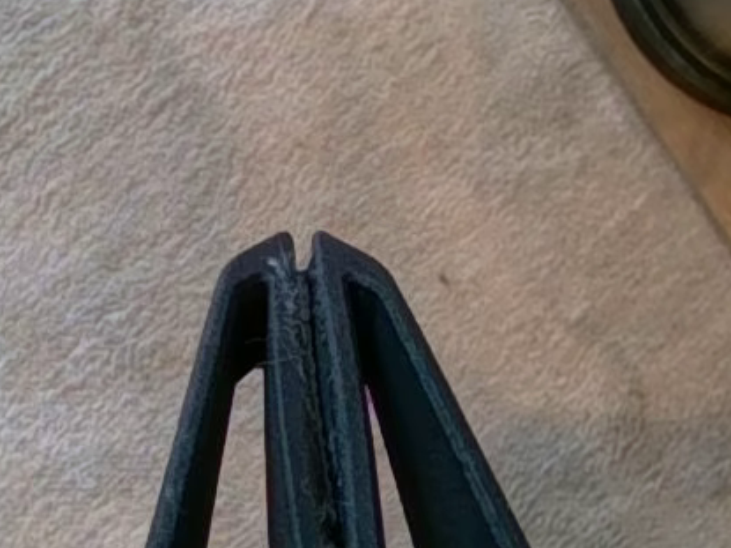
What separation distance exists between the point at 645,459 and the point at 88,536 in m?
0.322

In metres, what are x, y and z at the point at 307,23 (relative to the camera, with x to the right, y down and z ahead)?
(-0.035, -0.142, 0.672)

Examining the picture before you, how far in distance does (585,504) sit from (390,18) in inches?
11.85

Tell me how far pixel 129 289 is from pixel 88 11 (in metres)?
0.162

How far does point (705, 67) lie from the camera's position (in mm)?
689

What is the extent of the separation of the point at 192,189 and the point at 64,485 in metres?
0.184

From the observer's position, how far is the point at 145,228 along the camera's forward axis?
649 millimetres

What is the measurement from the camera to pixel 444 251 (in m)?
0.675

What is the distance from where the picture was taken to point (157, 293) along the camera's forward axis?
647 millimetres

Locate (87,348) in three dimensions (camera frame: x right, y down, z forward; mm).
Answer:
(-158, 43, 638)

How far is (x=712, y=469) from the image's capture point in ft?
2.258

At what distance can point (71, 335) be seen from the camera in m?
0.638

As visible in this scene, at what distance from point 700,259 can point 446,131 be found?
16.4cm

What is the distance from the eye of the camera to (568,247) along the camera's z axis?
686 mm

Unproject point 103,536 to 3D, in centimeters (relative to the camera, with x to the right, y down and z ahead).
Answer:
(-14.9, 15.0, 63.2)

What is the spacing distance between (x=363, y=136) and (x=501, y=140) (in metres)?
0.079

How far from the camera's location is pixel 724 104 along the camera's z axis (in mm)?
698

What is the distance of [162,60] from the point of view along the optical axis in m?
0.657
